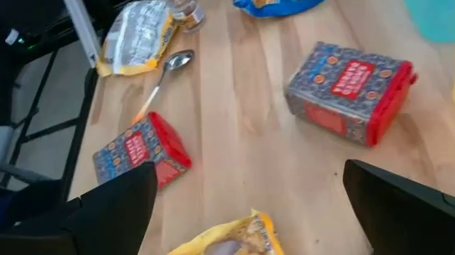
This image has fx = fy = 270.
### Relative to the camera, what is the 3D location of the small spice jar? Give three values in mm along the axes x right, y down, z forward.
(-63, -169, 382)

